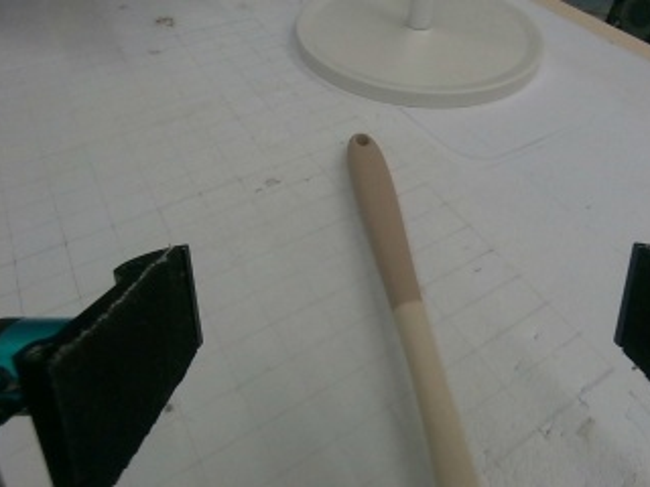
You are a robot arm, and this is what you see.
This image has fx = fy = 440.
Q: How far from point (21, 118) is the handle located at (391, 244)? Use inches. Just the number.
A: 10.6
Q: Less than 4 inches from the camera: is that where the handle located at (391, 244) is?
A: No.
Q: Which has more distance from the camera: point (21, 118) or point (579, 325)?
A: point (21, 118)
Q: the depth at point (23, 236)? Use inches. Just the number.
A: 9.6
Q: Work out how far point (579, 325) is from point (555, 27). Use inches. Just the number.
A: 12.6
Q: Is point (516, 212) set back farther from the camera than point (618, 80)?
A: No.
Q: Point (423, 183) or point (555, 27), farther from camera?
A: point (555, 27)
